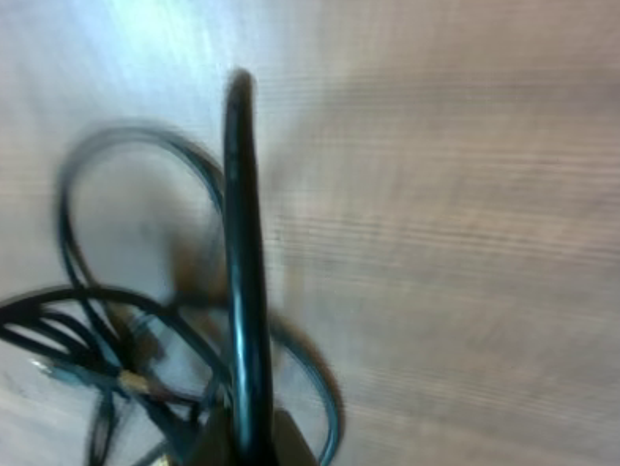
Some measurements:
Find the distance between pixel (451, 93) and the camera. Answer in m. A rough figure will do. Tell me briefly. The depth of pixel (451, 93) is 0.18 m.
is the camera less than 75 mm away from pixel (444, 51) no
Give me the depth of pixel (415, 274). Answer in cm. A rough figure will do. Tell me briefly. The depth of pixel (415, 274) is 21 cm.
